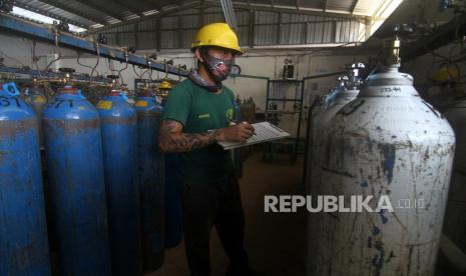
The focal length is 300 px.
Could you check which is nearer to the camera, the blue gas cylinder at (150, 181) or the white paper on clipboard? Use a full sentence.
Comparing how far the blue gas cylinder at (150, 181) and the white paper on clipboard are from the camera, the nearer is the white paper on clipboard.
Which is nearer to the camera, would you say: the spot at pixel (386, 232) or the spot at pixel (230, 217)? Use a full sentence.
Between the spot at pixel (386, 232) and the spot at pixel (230, 217), the lens is nearest to the spot at pixel (386, 232).
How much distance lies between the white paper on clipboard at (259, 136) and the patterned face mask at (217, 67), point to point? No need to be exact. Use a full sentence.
Between the white paper on clipboard at (259, 136) and the patterned face mask at (217, 67), the distance is 0.4 m.
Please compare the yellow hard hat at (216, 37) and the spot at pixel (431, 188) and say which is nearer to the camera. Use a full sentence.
Between the yellow hard hat at (216, 37) and the spot at pixel (431, 188), the one closer to the camera is the spot at pixel (431, 188).
